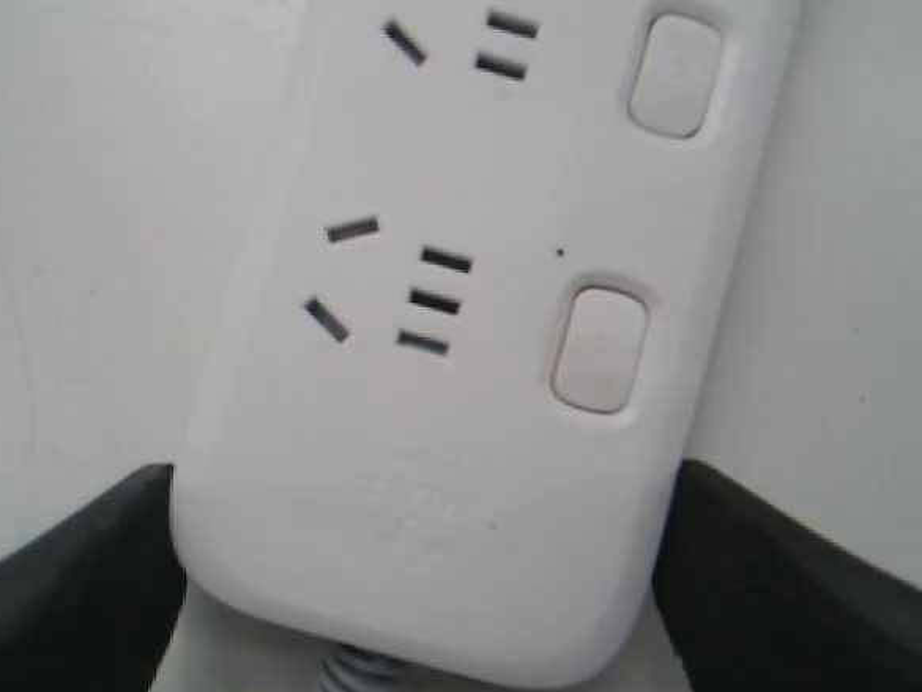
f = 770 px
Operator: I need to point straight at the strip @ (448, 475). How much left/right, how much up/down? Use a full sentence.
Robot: The sideways and vertical offset from the gripper's axis to the strip is 0.3 centimeters right and 1.6 centimeters up.
